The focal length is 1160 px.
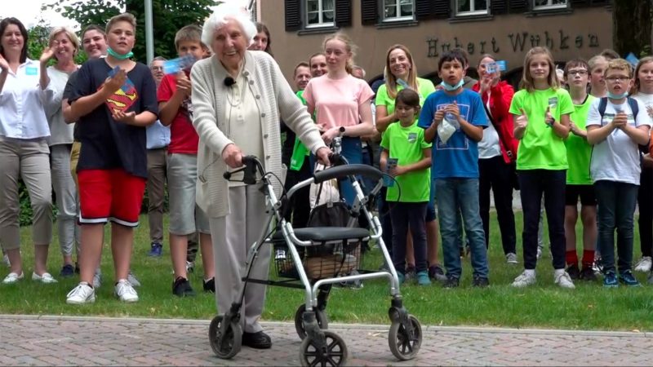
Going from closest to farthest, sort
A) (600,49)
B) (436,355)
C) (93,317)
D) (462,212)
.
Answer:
(436,355) → (93,317) → (462,212) → (600,49)

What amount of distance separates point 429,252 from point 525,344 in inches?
144

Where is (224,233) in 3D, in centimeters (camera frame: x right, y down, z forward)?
(-64, 31, 727)

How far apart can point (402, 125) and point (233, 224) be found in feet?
12.1

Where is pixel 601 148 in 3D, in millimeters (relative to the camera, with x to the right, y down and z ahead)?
(2382, -300, 10062)

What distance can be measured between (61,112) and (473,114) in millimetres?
3827

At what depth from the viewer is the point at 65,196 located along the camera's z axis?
10.8 meters

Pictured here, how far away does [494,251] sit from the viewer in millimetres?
13477

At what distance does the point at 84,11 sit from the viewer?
29406mm

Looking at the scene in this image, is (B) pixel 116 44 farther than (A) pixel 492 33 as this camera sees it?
No

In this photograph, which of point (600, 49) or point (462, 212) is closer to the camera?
point (462, 212)

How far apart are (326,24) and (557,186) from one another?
29194mm

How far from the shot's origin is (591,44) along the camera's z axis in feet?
114

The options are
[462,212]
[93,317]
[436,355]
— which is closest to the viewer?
[436,355]

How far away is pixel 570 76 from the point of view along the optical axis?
11.0 metres

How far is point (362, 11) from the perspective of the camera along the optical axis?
38.0 metres

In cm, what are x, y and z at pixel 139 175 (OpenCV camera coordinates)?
(-150, -6, 934)

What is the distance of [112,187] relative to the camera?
9.33 metres

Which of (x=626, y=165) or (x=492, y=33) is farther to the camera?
(x=492, y=33)

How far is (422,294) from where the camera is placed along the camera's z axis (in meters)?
9.46

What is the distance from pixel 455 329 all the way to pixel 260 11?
33678 millimetres

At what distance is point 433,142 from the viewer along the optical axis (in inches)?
402

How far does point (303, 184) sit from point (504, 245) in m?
5.84
